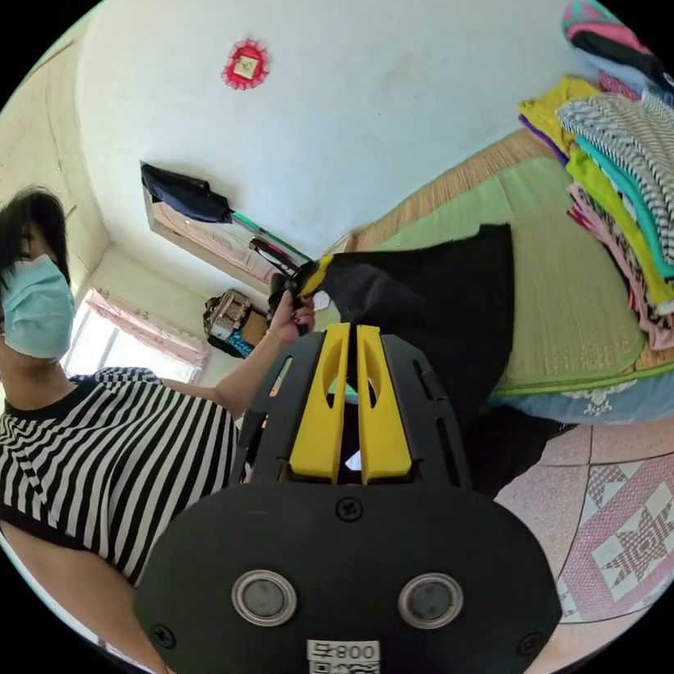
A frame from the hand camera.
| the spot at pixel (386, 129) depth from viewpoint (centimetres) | 99.7 |
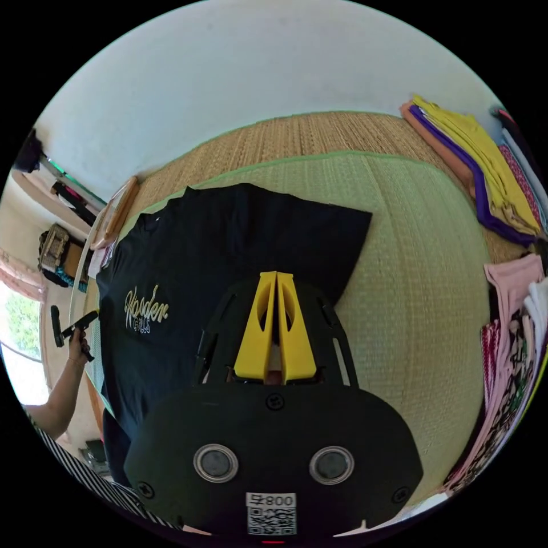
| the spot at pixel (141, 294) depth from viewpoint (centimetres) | 39.7 |
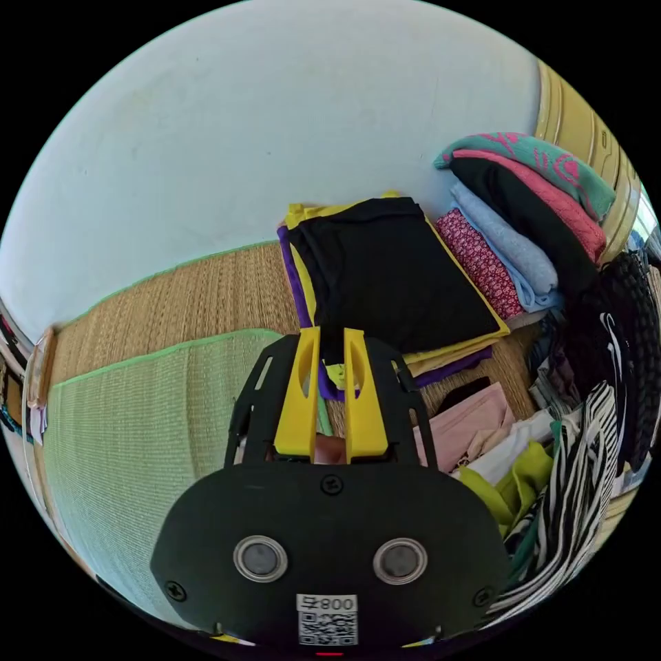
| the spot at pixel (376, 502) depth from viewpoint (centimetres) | 4.1 |
